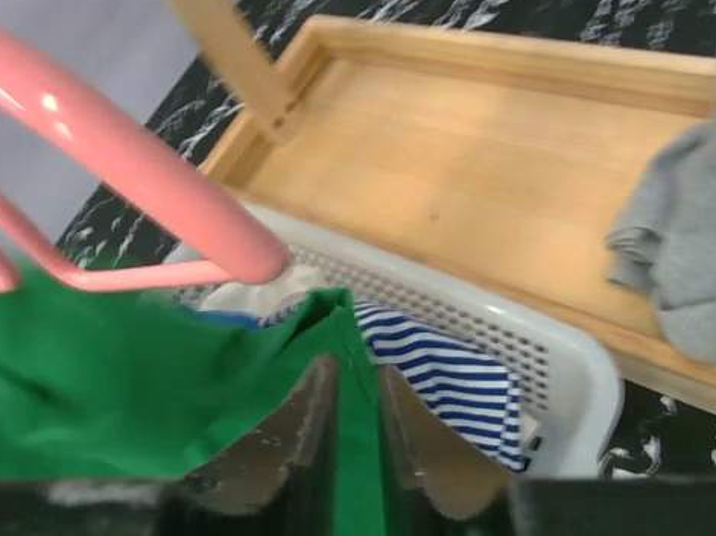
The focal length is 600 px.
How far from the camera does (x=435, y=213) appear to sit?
524 millimetres

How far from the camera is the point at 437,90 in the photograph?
1.953 feet

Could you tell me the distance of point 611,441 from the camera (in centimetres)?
38.5

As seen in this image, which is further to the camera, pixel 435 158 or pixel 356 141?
pixel 356 141

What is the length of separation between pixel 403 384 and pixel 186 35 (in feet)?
2.790

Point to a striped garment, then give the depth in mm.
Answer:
(453,392), 359 mm

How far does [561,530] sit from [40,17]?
0.843 meters

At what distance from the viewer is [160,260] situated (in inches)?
25.46

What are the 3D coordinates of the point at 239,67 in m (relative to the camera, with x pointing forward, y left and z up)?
(0.571, 0.112, 0.189)

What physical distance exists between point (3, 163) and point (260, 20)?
36.9cm

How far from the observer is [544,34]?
584 millimetres

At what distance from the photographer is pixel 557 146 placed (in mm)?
508

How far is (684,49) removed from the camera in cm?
51.3

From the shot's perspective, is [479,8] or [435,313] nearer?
[435,313]

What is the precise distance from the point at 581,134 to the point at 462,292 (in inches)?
8.84

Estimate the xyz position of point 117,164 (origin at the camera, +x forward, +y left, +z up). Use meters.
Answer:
(0.090, 0.036, 0.015)

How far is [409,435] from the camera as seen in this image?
9.4 centimetres

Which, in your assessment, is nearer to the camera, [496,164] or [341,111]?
[496,164]
